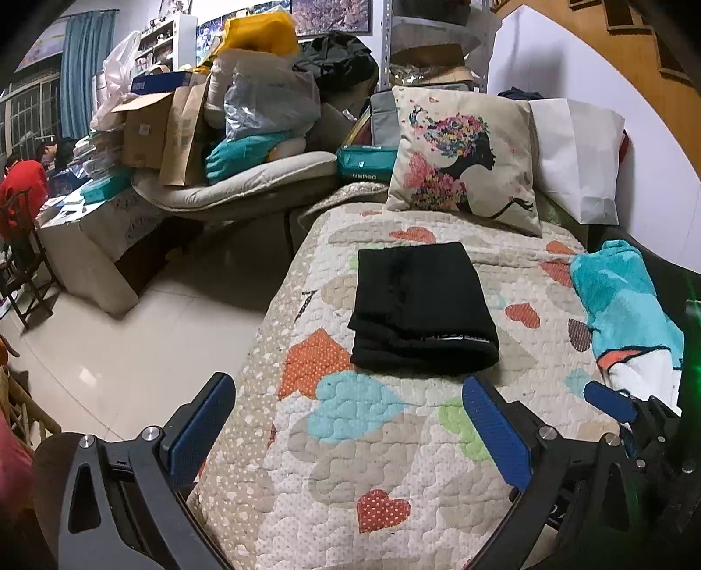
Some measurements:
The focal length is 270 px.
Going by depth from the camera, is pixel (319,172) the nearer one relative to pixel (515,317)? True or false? False.
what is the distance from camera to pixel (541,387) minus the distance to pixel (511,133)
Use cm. -22.1 cm.
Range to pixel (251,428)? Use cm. 25.3 cm.
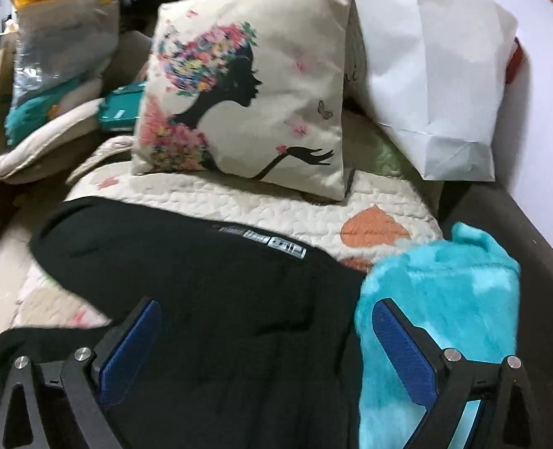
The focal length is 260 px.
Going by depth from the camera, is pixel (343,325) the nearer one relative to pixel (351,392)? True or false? False.
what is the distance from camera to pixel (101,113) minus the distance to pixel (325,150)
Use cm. 7.9 cm.
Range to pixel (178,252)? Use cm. 30.6 cm.
